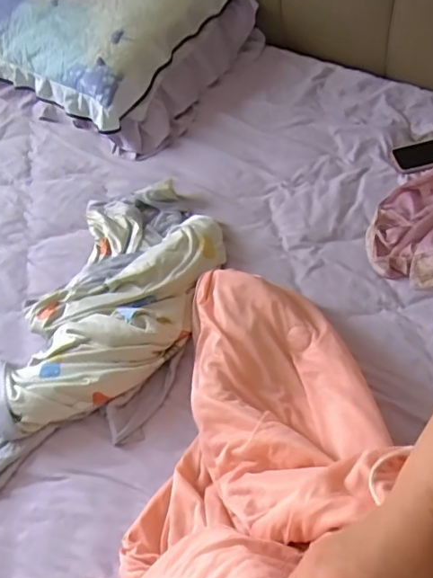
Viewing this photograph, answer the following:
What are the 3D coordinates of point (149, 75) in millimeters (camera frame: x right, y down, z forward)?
(-147, -491, 1211)

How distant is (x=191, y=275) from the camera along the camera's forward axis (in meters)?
0.95

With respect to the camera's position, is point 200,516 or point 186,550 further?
point 200,516

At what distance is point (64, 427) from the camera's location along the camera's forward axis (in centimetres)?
87.6

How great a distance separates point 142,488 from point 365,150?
84.2 cm

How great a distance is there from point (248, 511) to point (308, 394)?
0.20 meters

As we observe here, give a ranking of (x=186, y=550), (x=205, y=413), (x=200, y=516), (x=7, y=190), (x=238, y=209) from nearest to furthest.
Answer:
(x=186, y=550) < (x=200, y=516) < (x=205, y=413) < (x=238, y=209) < (x=7, y=190)

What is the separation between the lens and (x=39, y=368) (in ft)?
2.90

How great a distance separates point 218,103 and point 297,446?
90.2 cm

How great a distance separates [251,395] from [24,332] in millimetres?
488

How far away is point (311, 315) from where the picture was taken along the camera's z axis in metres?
0.86

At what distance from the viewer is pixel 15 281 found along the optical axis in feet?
3.56

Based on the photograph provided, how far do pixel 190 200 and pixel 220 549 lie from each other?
736 millimetres

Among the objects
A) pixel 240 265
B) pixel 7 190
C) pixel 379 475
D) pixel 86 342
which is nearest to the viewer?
pixel 379 475

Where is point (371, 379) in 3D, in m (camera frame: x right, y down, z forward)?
(0.266, 0.156, 0.837)

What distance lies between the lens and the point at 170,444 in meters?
0.84

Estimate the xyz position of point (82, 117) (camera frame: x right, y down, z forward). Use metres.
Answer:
(-0.311, -0.405, 1.264)

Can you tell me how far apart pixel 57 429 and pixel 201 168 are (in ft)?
2.08

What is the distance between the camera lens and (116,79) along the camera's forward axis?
1169 millimetres

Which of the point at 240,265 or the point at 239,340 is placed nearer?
the point at 239,340

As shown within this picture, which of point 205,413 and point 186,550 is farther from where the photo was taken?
point 205,413

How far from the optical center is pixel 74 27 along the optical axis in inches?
48.10

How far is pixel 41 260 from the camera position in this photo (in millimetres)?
1099
